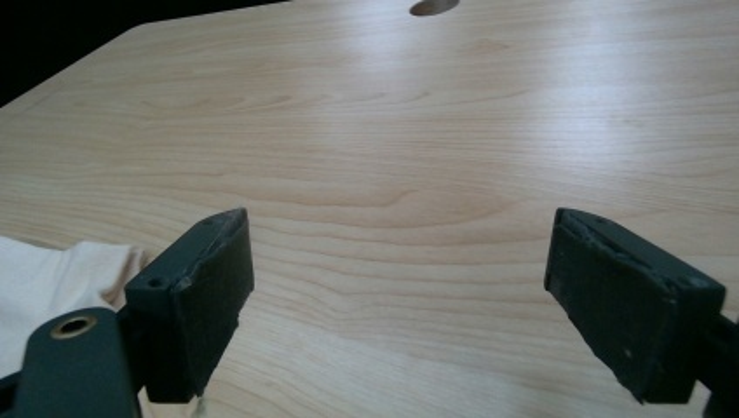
Q1. The point at column 204, row 148 from the sock at column 53, row 279, distance?
A1. 127 mm

Q2. What distance separates the sock at column 53, row 279 from the camera?
A2. 209 mm

Q3. Quick one: the point at column 96, row 136 nearer the lens than the point at column 703, row 110? Reply YES or NO.
A3. NO

Q4. Where along the depth axis is the point at column 185, row 241, counting from the camera?
A4. 80 mm

Q5. between the point at column 171, row 312 and the point at column 204, row 148 which is further from camera
A5. the point at column 204, row 148

